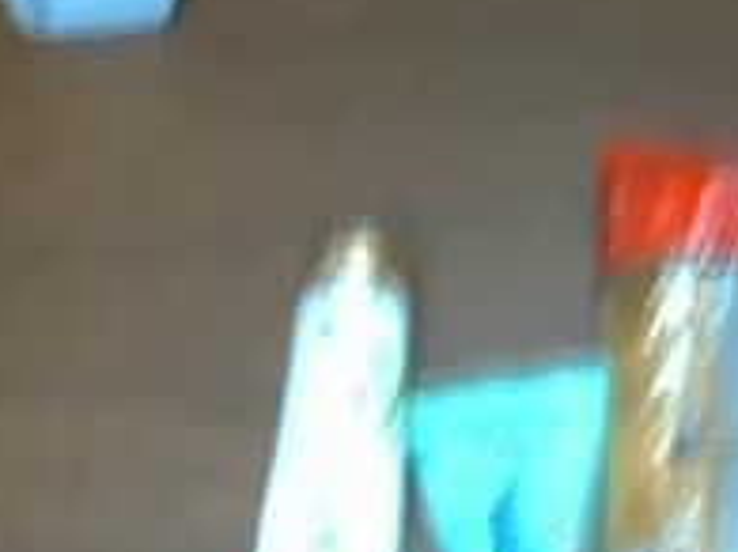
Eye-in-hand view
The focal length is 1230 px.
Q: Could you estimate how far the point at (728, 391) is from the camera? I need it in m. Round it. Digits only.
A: 0.51
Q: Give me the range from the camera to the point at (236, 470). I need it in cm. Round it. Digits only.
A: 55
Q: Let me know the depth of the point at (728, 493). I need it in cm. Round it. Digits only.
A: 49
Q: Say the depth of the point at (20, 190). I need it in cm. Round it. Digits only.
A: 62
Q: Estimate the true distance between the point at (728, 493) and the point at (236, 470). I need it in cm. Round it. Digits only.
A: 20
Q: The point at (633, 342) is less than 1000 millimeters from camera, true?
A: yes
